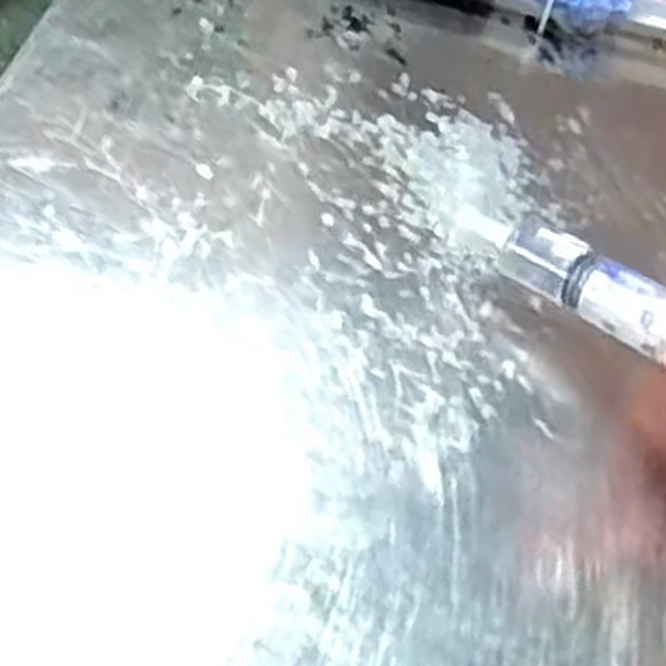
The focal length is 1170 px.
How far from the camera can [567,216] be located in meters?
0.353

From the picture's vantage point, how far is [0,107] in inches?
13.77

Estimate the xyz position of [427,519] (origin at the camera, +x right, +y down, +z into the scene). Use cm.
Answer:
(2.4, 4.7, 30.1)

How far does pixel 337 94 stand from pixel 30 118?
0.095 meters

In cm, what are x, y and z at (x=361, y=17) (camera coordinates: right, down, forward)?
(1.0, -10.4, 38.1)

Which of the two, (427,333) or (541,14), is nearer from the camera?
(427,333)

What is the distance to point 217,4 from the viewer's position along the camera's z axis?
37.7 centimetres

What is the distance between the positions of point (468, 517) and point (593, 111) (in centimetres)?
14.2

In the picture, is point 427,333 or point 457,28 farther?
point 457,28

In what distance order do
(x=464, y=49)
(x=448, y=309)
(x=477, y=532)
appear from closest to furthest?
(x=477, y=532)
(x=448, y=309)
(x=464, y=49)

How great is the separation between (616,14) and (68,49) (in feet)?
0.576

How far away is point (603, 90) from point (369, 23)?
0.079m

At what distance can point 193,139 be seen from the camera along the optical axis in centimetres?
35.1

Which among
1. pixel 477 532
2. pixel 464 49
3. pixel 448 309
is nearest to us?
pixel 477 532

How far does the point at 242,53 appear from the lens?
36.9 centimetres

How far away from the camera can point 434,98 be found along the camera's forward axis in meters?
0.367

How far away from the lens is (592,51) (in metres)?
0.383

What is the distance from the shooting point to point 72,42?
36.2cm

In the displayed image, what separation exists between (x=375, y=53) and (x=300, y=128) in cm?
4.2

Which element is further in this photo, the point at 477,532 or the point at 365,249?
the point at 365,249

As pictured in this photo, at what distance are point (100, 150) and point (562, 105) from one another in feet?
0.483

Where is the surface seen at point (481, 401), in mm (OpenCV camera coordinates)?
(40, 18, 320)

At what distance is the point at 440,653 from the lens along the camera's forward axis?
0.288 m
